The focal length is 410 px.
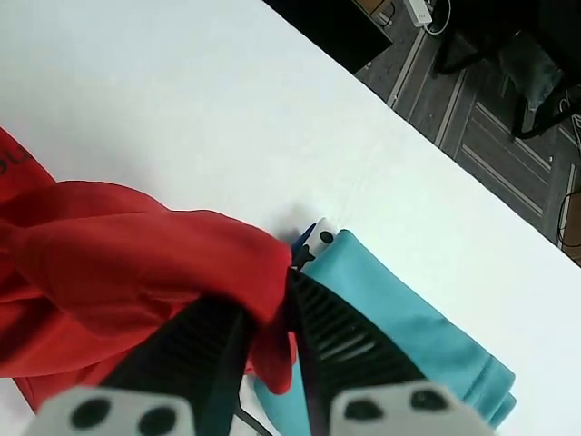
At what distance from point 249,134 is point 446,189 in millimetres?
224

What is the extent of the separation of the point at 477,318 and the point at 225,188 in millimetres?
285

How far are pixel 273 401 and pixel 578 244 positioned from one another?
1.935 m

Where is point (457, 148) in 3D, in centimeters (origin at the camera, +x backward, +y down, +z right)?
(-166.9, -25.9, 69.6)

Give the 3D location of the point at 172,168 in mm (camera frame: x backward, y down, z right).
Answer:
(-324, -35, -88)

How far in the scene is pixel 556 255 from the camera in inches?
19.27

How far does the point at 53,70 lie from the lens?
0.304 metres

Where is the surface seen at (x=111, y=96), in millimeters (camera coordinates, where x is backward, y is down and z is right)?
(-317, -89, -134)

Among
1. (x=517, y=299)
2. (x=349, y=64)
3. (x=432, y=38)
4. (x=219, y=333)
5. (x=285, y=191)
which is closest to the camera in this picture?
(x=219, y=333)

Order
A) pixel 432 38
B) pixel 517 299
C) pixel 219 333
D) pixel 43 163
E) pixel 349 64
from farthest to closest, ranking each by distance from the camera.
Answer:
pixel 432 38 → pixel 349 64 → pixel 517 299 → pixel 43 163 → pixel 219 333

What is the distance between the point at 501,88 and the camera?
187.1 centimetres

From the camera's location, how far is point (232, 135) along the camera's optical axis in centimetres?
35.1

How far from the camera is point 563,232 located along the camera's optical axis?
1.830 m

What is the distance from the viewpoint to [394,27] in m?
1.673

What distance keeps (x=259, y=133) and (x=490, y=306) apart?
11.66 inches

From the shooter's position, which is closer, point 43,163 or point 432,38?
point 43,163

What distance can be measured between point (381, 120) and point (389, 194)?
7.9cm

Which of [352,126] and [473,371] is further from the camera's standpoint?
[352,126]

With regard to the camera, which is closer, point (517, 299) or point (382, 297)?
point (382, 297)

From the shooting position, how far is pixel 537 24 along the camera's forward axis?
130.1 centimetres

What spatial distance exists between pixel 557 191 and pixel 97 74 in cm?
208.4

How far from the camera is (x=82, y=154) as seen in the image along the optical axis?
29.9 centimetres

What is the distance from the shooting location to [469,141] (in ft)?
5.601
